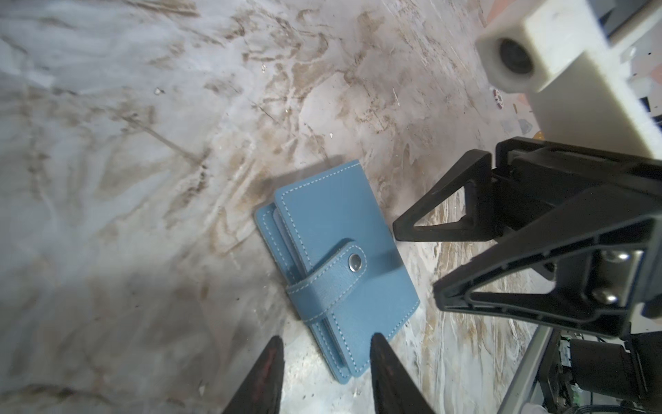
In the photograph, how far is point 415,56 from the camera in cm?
27.8

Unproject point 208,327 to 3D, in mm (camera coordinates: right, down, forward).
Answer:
(-51, 45, 99)

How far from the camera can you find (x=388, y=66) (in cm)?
23.5

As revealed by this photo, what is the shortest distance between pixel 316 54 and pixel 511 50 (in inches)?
4.83

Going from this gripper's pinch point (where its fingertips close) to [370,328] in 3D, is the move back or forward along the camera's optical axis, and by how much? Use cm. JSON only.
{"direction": "forward", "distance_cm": 3.7}

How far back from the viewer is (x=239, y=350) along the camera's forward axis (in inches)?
4.10

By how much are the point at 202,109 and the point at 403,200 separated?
158mm

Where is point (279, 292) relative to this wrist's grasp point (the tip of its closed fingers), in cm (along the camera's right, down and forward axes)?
(-2.5, -1.3, 2.5)

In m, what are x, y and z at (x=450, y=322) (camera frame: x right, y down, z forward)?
(0.109, 0.089, 0.206)

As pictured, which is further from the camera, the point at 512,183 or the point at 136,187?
the point at 512,183

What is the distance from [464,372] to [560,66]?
21.7cm

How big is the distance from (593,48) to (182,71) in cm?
17.3

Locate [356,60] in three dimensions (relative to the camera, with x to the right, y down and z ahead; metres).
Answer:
(0.026, -0.127, 0.204)

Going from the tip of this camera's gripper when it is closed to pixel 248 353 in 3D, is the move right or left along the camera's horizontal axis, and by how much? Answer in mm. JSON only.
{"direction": "left", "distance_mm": 36}

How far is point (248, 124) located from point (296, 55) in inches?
2.74

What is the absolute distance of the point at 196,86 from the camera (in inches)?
4.63

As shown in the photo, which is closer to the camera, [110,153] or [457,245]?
[110,153]

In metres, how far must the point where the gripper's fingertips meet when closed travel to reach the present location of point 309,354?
0.033

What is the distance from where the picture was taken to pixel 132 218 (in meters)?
0.092

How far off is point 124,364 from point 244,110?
11.8cm

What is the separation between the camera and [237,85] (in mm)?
131

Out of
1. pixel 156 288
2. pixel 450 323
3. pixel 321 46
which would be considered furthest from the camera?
pixel 450 323

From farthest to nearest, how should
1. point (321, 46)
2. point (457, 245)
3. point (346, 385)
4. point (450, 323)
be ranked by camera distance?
point (457, 245)
point (450, 323)
point (321, 46)
point (346, 385)

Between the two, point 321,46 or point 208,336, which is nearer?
point 208,336

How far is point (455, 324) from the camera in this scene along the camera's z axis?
0.211 m

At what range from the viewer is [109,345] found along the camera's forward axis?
0.081 metres

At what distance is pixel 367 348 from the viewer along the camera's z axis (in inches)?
5.04
